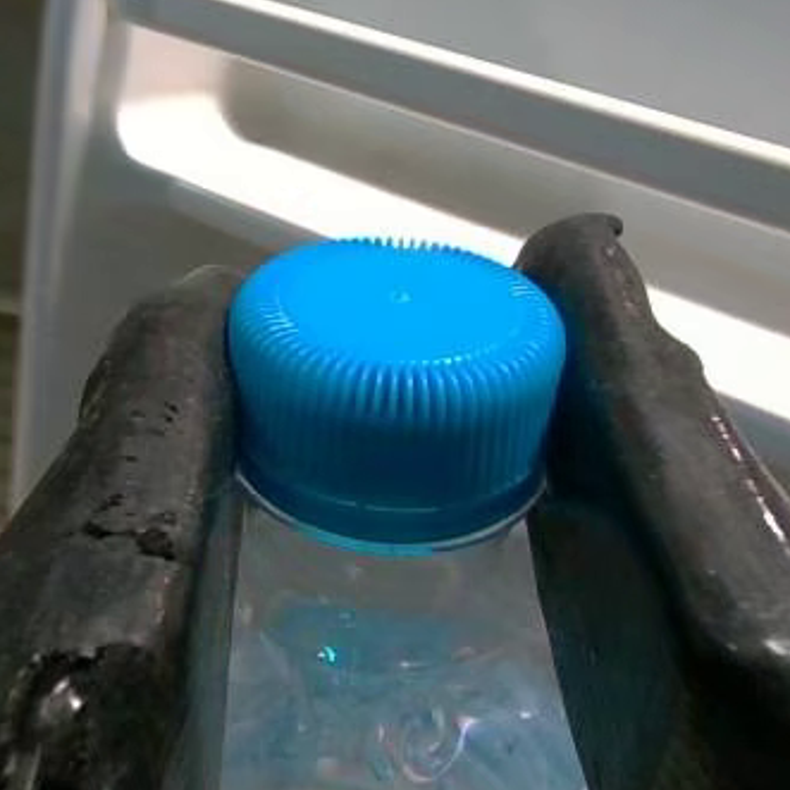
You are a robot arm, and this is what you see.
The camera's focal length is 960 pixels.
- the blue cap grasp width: 2.6 centimetres
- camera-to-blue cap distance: 7.2 centimetres
